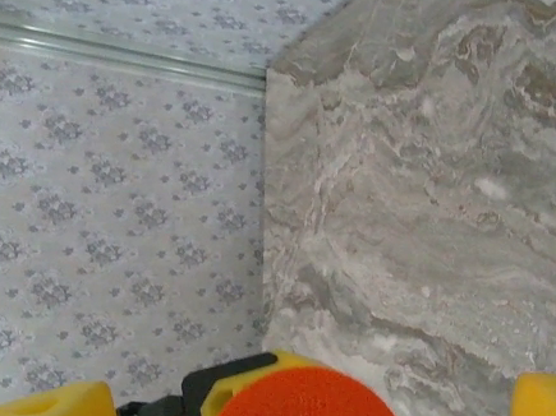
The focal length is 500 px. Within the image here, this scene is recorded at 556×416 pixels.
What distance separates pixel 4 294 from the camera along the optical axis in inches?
26.68

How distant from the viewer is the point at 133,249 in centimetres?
75.5

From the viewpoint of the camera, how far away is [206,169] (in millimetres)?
817

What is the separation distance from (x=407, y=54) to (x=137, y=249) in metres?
0.48

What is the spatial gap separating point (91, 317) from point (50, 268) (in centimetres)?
8.8

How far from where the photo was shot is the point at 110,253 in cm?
74.1

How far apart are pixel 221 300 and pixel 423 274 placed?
1.399ft

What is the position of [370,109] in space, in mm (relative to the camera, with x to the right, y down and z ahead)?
(101, -109, 545)

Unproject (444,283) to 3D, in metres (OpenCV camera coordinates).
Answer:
(0.145, 0.066, 0.427)

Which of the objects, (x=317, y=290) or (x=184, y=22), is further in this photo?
(x=184, y=22)

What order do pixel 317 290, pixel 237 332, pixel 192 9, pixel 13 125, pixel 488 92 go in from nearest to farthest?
pixel 488 92
pixel 317 290
pixel 192 9
pixel 13 125
pixel 237 332

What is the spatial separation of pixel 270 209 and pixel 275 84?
0.19 meters

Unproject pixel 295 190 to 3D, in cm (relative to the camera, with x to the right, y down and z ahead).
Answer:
(2.5, -2.4, 68.9)

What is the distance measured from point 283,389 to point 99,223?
2.206 feet

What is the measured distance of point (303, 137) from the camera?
68.0 centimetres

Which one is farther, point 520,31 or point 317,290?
point 317,290

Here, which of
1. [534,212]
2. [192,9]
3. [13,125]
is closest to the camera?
[534,212]

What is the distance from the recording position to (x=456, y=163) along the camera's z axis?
0.42 metres

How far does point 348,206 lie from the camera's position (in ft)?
1.87

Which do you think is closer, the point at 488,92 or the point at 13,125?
the point at 488,92

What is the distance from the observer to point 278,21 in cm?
67.8

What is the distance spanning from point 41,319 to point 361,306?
17.44 inches

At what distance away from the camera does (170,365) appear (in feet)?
2.49
